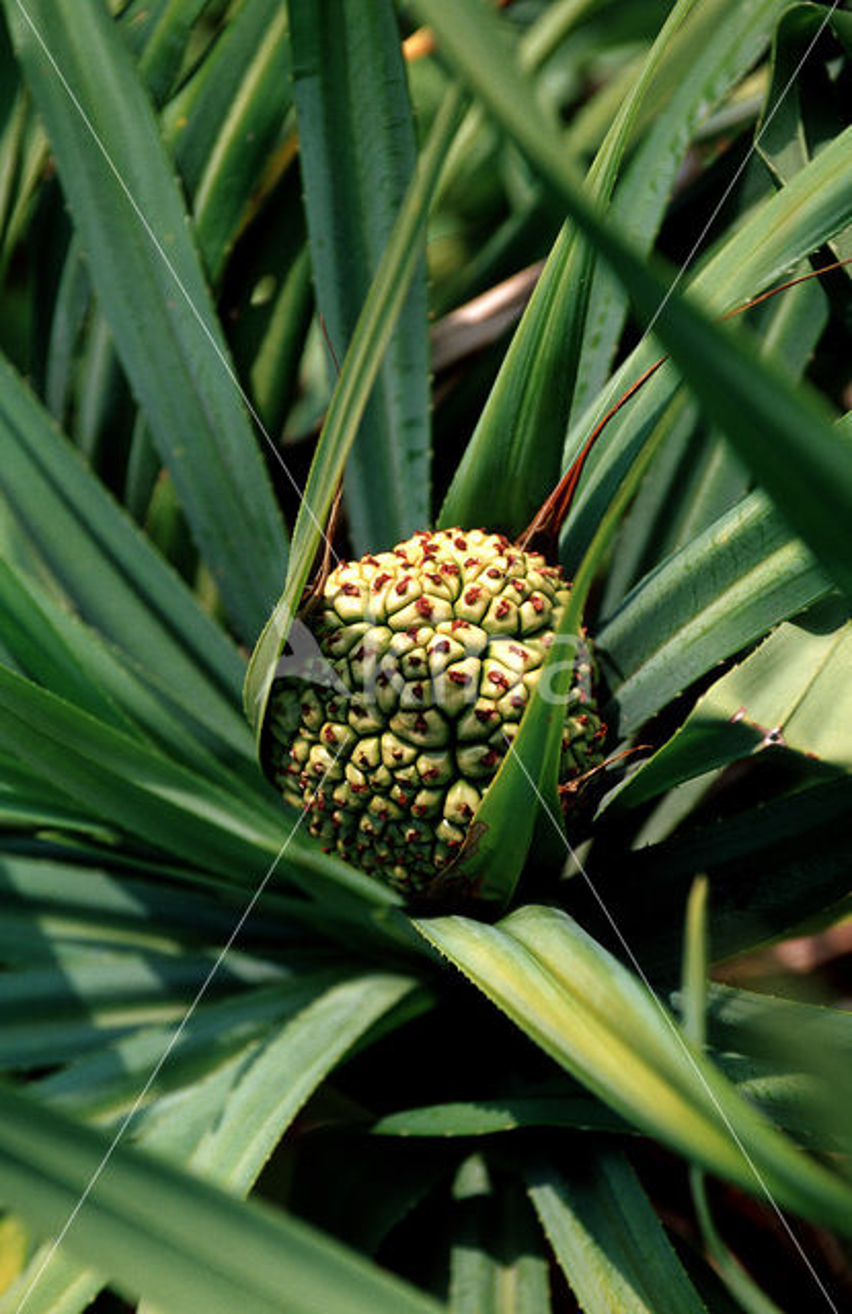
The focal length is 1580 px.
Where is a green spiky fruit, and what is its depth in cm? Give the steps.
Location: (423, 699)
Edges: (333, 851), (510, 543)
Apparent size = √((510 - 333)² + (851 - 543)²) = 355 px
True size ≈ 16.0 cm
Depth = focal length × true size / apparent size = 1580 × 16.0 / 355 = 71.2 cm
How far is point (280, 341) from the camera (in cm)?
94.2
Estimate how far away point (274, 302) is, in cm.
94.2
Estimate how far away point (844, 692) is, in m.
0.65
